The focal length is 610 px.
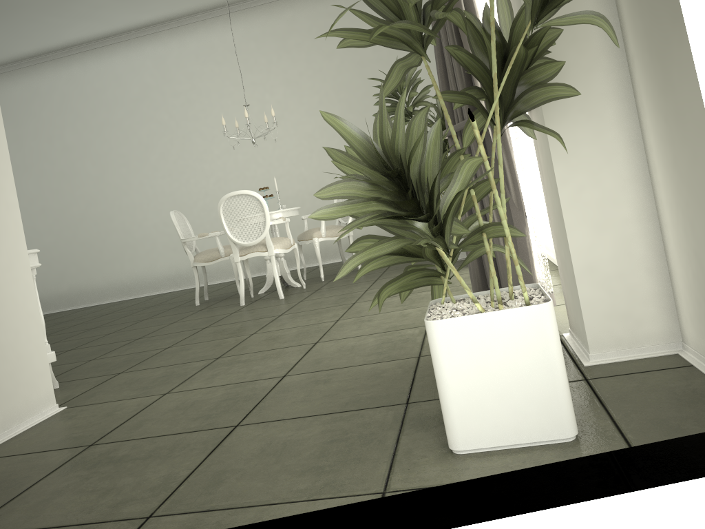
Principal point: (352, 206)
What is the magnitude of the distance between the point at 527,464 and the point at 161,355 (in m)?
2.97

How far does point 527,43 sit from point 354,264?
85cm

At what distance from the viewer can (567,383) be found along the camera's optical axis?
153 cm

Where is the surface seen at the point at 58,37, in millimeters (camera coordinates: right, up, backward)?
(-4320, 2486, -8921)

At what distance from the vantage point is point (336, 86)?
8741 mm

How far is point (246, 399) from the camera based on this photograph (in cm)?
247

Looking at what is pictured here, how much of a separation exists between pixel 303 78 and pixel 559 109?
703 centimetres

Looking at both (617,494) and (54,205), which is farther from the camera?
(54,205)

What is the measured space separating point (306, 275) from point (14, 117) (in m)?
5.75

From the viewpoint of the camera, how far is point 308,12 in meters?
8.78

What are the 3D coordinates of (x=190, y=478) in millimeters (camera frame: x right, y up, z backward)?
(-470, -785, -1760)

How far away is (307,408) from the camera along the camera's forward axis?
86.6 inches

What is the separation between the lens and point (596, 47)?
2071 millimetres

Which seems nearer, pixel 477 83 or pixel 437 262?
pixel 437 262

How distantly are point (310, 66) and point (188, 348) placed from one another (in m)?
5.69

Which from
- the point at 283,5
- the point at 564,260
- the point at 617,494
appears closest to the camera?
the point at 617,494

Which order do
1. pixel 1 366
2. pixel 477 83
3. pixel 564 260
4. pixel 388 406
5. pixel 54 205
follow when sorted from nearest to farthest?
pixel 388 406 → pixel 564 260 → pixel 477 83 → pixel 1 366 → pixel 54 205

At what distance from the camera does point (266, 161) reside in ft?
29.4

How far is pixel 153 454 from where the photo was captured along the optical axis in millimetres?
2025

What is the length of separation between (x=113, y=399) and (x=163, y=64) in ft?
23.6

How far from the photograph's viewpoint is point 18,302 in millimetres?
2814

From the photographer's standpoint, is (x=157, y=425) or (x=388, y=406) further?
(x=157, y=425)

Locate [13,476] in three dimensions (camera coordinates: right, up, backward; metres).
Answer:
(-1.16, -0.92, -2.08)
